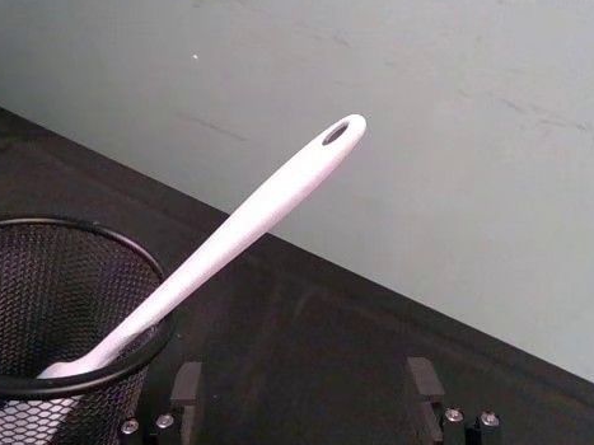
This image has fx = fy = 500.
The estimated depth of the spoon seen at <247, 221> from the camera is 16.5 cm.
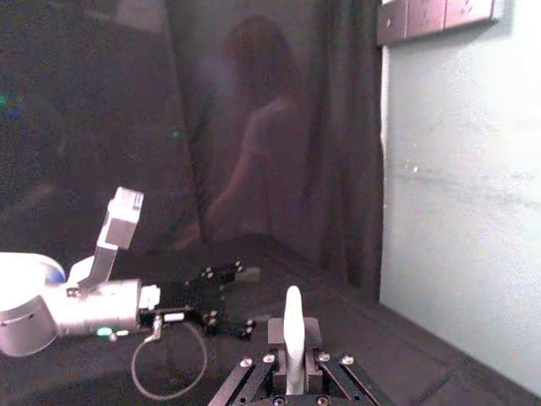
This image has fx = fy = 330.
The estimated depth of the surface at <383, 263> from the camera is 93.2 cm.
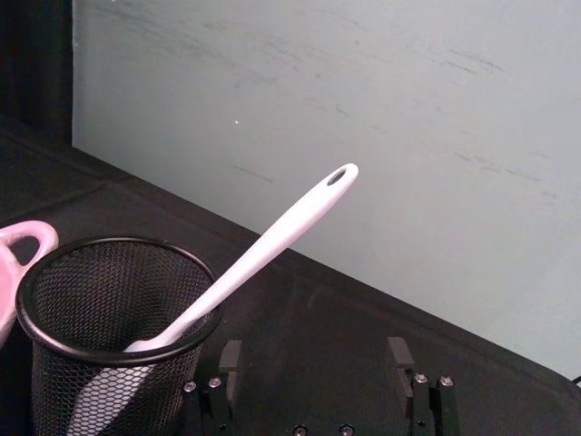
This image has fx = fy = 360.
The estimated depth of the spoon seen at <273, 240> from the camera is 16.6 cm.
